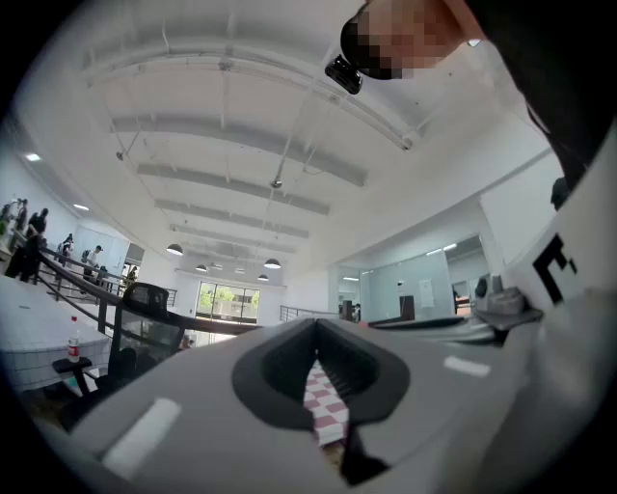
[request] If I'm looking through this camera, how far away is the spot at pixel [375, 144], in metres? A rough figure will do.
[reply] 2.01
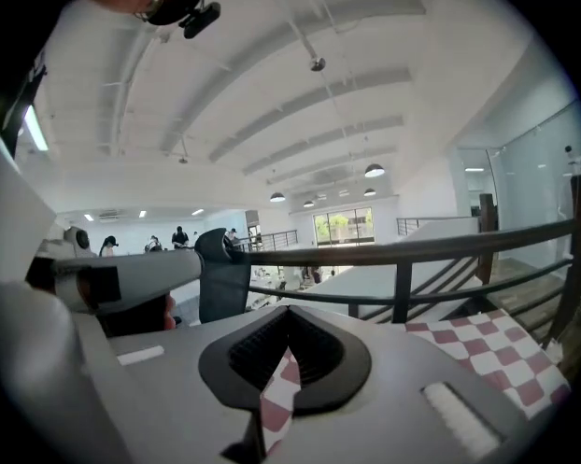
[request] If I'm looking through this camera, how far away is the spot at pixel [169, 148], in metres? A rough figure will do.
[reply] 2.46
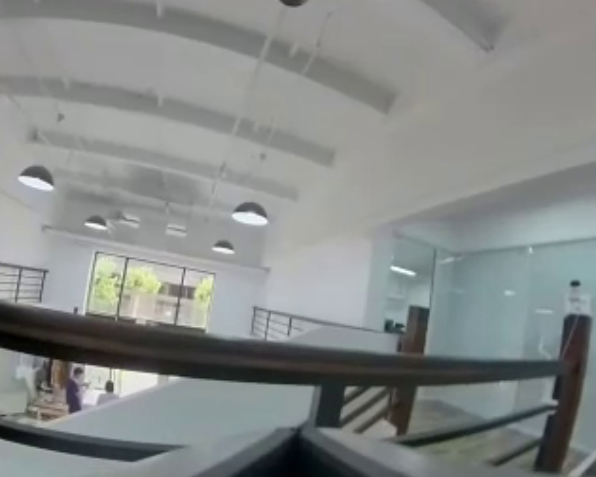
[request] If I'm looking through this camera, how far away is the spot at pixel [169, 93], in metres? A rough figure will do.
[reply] 3.54
